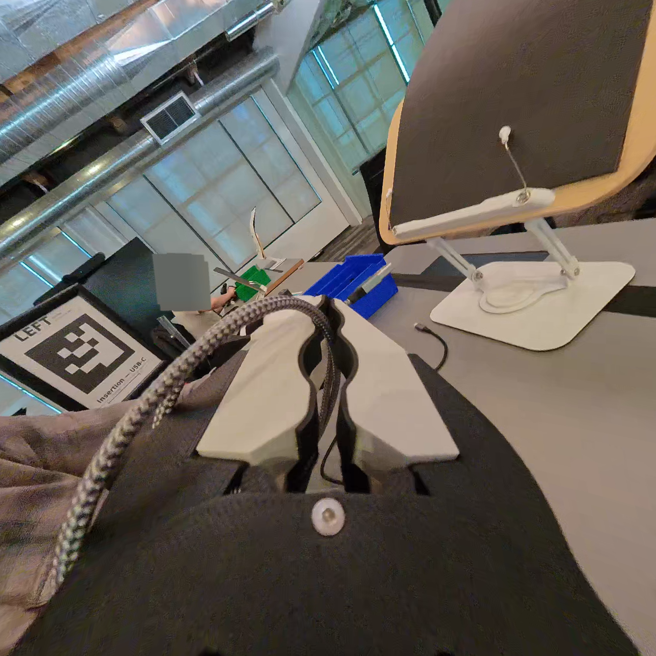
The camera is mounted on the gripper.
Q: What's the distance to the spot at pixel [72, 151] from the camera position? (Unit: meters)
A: 3.66
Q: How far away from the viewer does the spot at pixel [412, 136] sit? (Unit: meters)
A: 0.42
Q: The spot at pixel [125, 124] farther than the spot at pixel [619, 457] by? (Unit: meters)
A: 3.51
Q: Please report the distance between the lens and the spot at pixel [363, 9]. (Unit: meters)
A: 4.85
